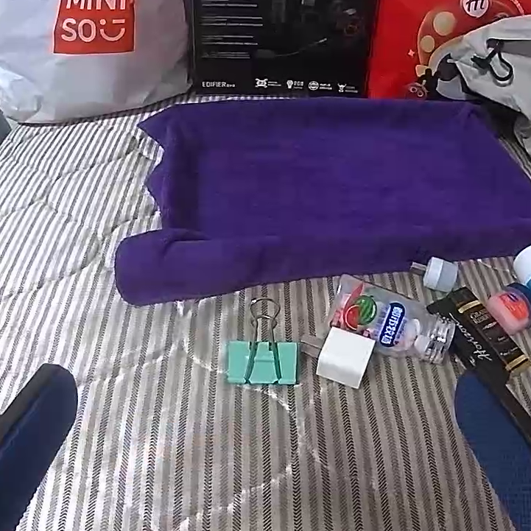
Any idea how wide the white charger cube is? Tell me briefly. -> 29 mm or so.
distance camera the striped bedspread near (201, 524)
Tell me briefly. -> Approximately 201 mm.
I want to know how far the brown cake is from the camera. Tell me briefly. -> I can't find the brown cake in this picture.
